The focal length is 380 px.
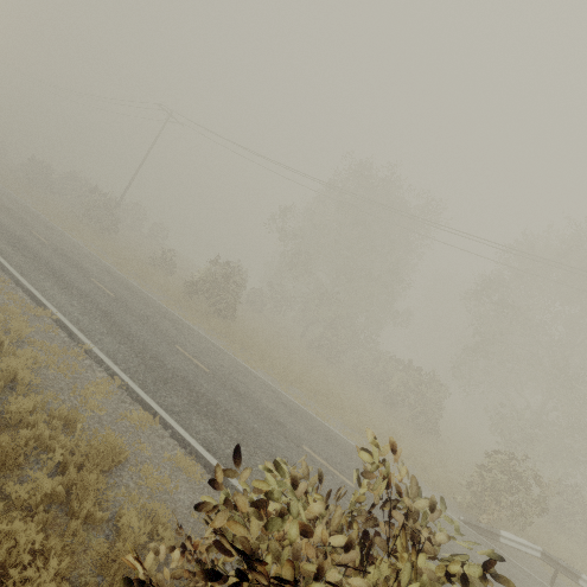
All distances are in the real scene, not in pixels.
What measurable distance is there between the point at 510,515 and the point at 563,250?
711 inches

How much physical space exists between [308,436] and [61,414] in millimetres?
7566

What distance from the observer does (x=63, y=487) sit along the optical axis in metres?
5.99

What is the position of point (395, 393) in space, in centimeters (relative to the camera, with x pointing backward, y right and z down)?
(-2291, 592, 571)

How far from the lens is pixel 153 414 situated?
9.36m

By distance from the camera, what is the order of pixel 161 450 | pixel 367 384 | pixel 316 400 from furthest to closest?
pixel 367 384, pixel 316 400, pixel 161 450

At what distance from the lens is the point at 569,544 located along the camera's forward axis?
16578 millimetres

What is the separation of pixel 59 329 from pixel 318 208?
79.6 feet

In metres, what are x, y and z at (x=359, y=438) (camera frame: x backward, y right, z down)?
(-16.29, 2.71, 5.88)

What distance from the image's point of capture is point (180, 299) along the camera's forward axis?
22.3 m

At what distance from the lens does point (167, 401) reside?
10100 millimetres

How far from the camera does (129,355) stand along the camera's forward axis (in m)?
11.4

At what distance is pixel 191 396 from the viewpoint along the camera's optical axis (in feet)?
36.0

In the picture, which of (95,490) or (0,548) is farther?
(95,490)

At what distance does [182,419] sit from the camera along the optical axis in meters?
9.66

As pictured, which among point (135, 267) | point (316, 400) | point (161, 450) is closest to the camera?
point (161, 450)

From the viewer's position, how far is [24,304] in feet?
37.5

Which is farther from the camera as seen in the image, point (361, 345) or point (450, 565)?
point (361, 345)

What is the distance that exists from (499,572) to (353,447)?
5.06 m

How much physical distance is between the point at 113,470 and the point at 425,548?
5.87 metres

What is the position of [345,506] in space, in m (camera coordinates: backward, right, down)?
(-9.72, 1.25, 5.12)

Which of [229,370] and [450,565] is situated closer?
[450,565]
